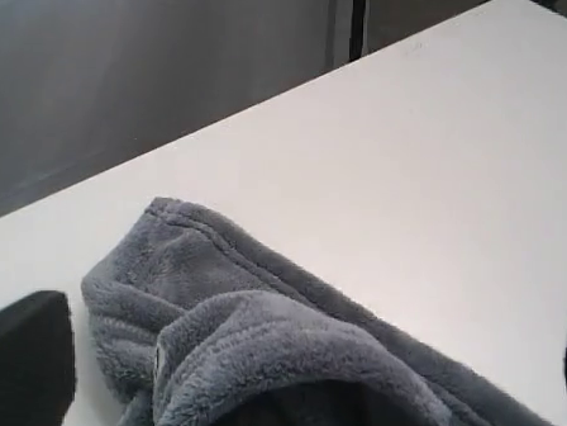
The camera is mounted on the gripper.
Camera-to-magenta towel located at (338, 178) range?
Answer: This photo doesn't show any magenta towel.
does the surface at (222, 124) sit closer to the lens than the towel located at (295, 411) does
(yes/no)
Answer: No
